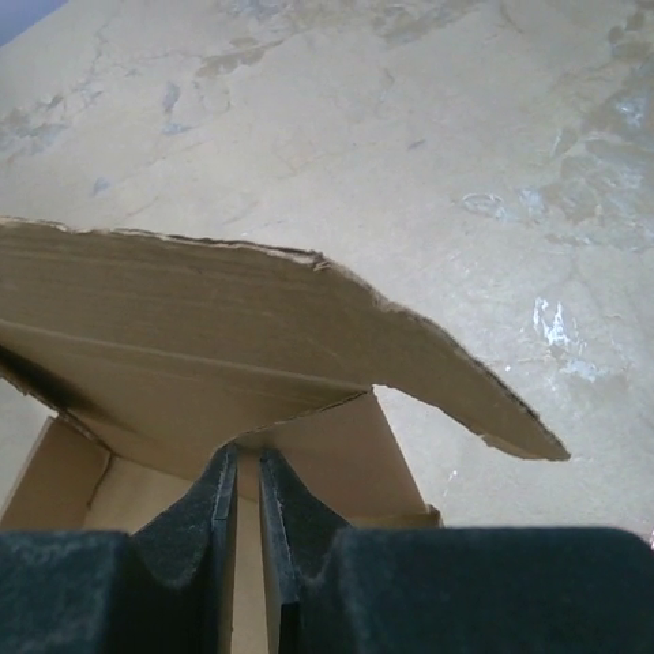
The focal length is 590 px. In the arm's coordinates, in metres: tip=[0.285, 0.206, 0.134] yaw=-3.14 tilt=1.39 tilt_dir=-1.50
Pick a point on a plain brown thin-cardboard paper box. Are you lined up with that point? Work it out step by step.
Plain brown thin-cardboard paper box: pixel (191, 344)
Going straight down, the gripper lands at: (359, 543)
Gap right in the picture ~ -0.004 m
Gap up in the picture ~ 0.015 m
Picture right, in the arm's axes = (cos(yaw), sin(yaw)) = (cos(-3.14), sin(-3.14)) = (-1.000, -0.002)
Picture up, in the arm's axes = (-sin(yaw), cos(yaw)) = (0.002, -1.000)
Move = gap right * picture right + gap up * picture up = -0.004 * (-1.000, -0.002) + 0.015 * (0.002, -1.000) = (0.004, -0.015) m
Target = tip + move = (0.285, 0.206) + (0.004, -0.015) = (0.289, 0.191) m
Length of the move = sqrt(0.004**2 + (-0.015)**2) = 0.016 m
Lined up (within 0.02 m)? 0.016 < 0.02, so yes
